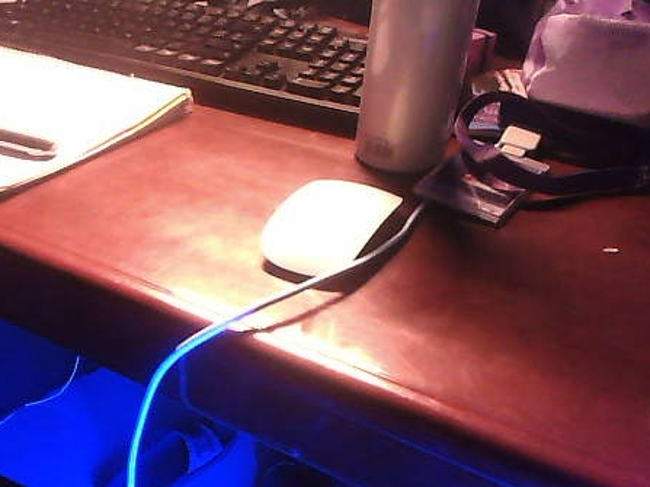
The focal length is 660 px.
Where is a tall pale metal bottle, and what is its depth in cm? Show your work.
Pixel: (416, 71)
Edge pixels: (365, 66), (463, 78)
Apparent size = √((463 - 365)² + (78 - 66)²) = 99 px
Physical size ≈ 6.5 cm
Depth = focal length · physical size / apparent size = 660 · 6.5 / 99 = 43.3 cm
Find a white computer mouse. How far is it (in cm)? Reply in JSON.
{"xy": [329, 228], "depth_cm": 37.8}
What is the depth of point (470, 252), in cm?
38.5
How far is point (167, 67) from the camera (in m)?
0.590
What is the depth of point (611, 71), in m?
0.476
